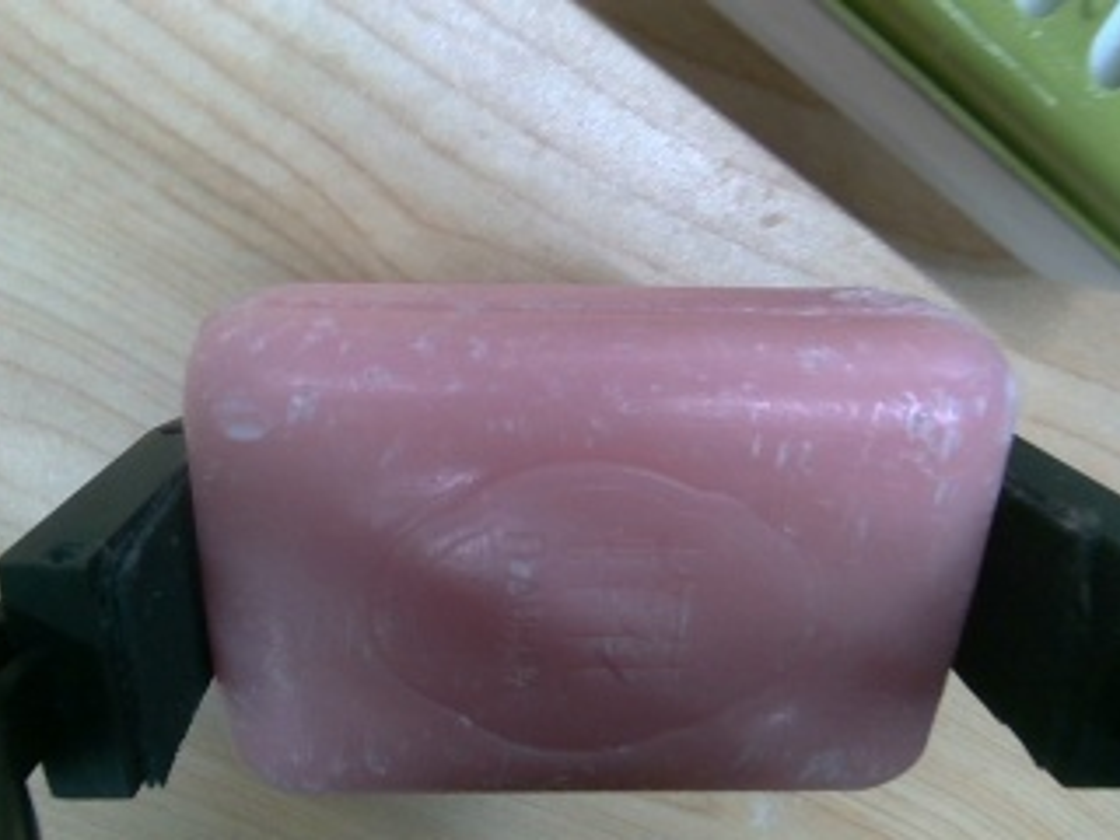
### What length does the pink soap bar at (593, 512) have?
approx. 7.4 centimetres

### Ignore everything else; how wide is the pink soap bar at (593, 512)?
approx. 5.1 centimetres

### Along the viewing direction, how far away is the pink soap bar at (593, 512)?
approx. 6.8 centimetres

